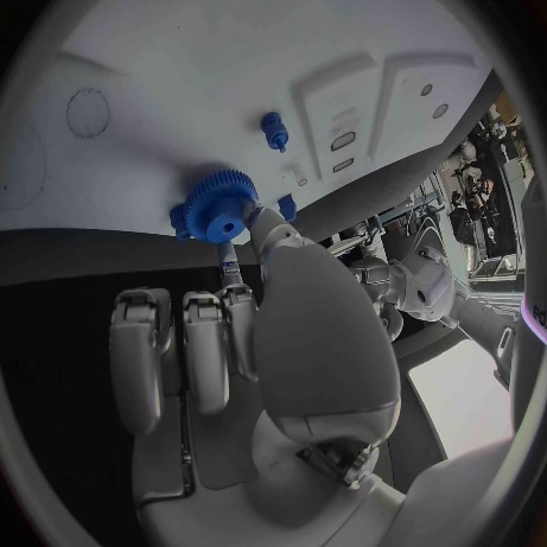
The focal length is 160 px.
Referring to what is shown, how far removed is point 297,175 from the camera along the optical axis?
13.7 centimetres

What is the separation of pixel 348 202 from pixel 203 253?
294 millimetres

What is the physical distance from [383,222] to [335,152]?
1254 millimetres

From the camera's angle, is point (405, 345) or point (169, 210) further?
point (405, 345)

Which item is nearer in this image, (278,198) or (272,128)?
(272,128)

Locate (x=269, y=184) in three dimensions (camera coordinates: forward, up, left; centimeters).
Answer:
(15.3, 7.2, 0.3)

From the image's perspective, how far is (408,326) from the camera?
2.202 meters

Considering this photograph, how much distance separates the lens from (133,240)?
0.445 ft

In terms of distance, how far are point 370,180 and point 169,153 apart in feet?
0.954

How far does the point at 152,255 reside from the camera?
18.6 cm

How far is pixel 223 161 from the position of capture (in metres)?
0.102

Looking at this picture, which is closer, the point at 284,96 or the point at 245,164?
the point at 284,96

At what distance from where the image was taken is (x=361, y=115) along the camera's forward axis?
0.088 m

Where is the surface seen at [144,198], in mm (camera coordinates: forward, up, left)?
(91, 46, 96)

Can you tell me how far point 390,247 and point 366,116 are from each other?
1.384m

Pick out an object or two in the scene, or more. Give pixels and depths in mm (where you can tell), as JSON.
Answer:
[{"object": "blue peg", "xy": [274, 132], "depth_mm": 81}, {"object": "board", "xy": [223, 62]}, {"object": "gear", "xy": [218, 205]}]

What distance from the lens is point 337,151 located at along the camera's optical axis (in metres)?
0.123

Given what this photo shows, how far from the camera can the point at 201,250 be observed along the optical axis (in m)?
0.253
